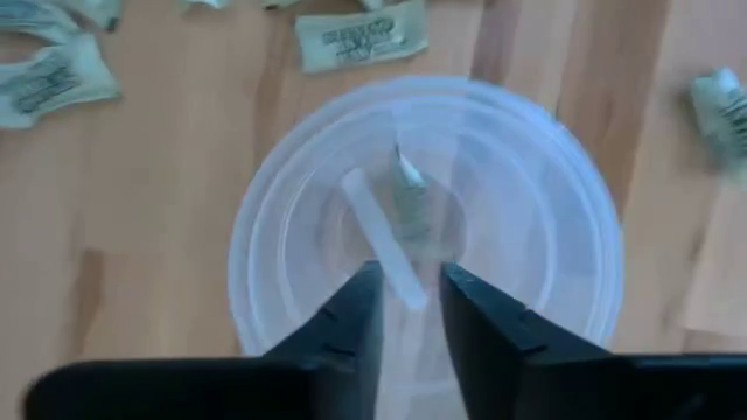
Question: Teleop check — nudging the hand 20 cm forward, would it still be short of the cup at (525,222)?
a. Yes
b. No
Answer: b.

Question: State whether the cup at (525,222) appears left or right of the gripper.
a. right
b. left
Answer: a.

